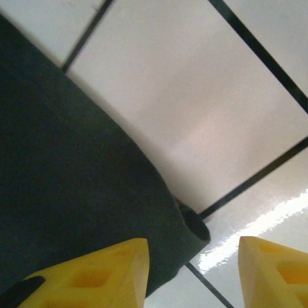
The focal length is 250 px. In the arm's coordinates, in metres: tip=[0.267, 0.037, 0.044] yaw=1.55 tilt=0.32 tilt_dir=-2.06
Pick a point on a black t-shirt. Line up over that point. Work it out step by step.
Black t-shirt: pixel (65, 199)
Where the gripper would land: (213, 203)
Offset right in the picture ≈ -0.083 m
Offset up in the picture ≈ -0.005 m
Picture right, in the arm's axes = (cos(yaw), sin(yaw)) = (cos(1.55), sin(1.55)) = (0.021, 1.000)
Picture up, in the arm's axes = (-sin(yaw), cos(yaw)) = (-1.000, 0.021)
Move = offset right · picture right + offset up · picture up = -0.083 · (0.021, 1.000) + (-0.005) · (-1.000, 0.021) = (0.003, -0.083) m
Goal = tip + move = (0.267, 0.037) + (0.003, -0.083) = (0.270, -0.046) m
Length of the move = √(0.003² + (-0.083)²) = 0.083 m
Lined up already (within 0.02 m)? 0.083 ≥ 0.02, so no
